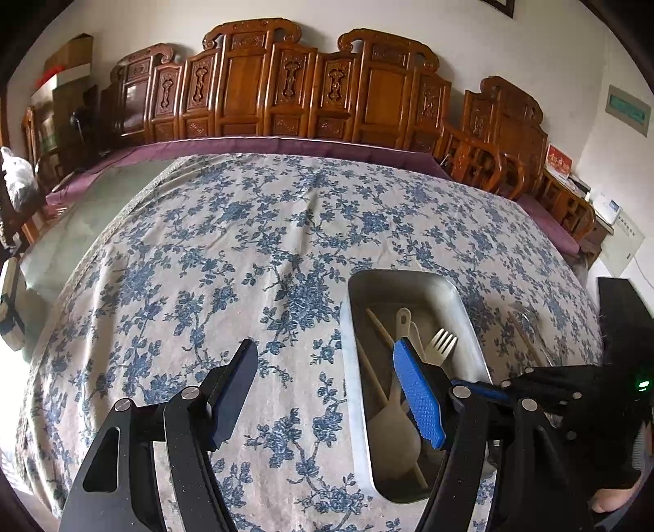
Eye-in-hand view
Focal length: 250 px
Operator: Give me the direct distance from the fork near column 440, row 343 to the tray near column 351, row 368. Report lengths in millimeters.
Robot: 108
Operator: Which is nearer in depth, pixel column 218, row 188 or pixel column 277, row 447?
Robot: pixel column 277, row 447
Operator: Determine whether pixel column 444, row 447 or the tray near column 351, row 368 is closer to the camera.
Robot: pixel column 444, row 447
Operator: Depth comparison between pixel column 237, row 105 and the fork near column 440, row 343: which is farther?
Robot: pixel column 237, row 105
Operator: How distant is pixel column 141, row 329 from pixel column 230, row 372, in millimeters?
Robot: 213
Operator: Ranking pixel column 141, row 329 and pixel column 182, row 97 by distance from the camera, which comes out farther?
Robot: pixel column 182, row 97
